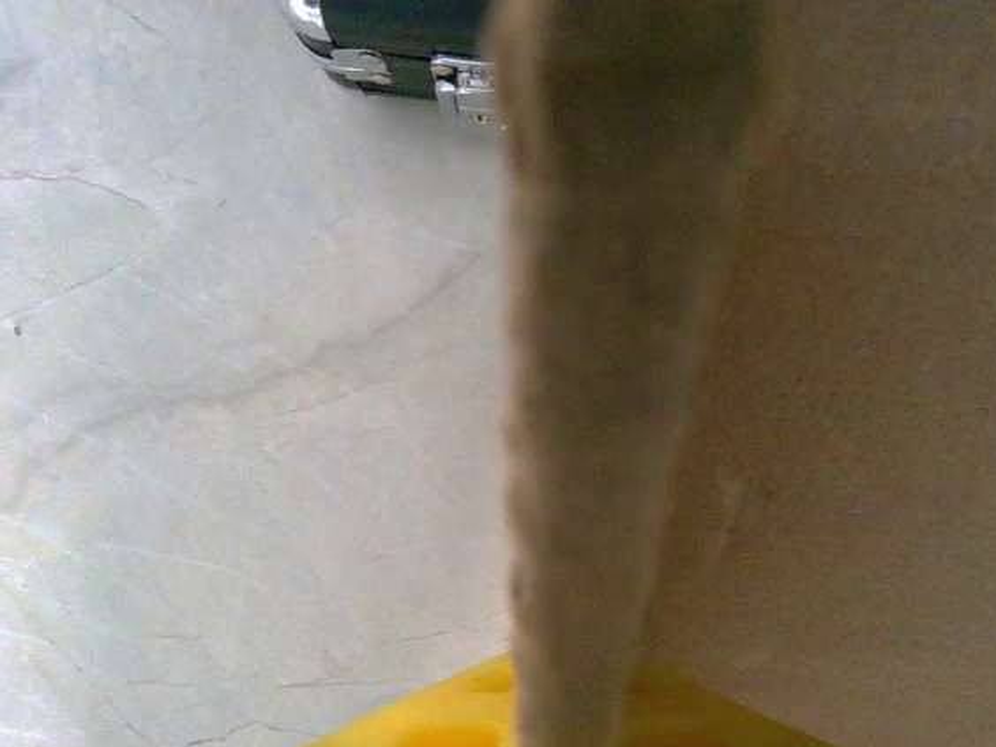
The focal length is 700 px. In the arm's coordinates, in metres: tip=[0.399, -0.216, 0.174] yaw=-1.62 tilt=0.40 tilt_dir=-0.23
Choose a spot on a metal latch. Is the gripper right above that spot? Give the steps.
Metal latch: at (465, 87)
Spot straight below the gripper: (523, 502)
Error right in the image ≈ -0.016 m
Error up in the image ≈ 0.121 m
Image right, in the arm's axes = (cos(yaw), sin(yaw)) = (cos(-1.62), sin(-1.62)) = (-0.049, -0.999)
Image up, in the arm's axes = (-sin(yaw), cos(yaw)) = (0.999, -0.049)
Move = error right · image right + error up · image up = -0.016 · (-0.049, -0.999) + 0.121 · (0.999, -0.049) = (0.122, 0.010) m
New position = tip + move = (0.399, -0.216) + (0.122, 0.010) = (0.521, -0.206) m
Distance to move = √(0.122² + 0.010²) = 0.122 m
Lined up (within 0.02 m)? 0.122 ≥ 0.02, so no
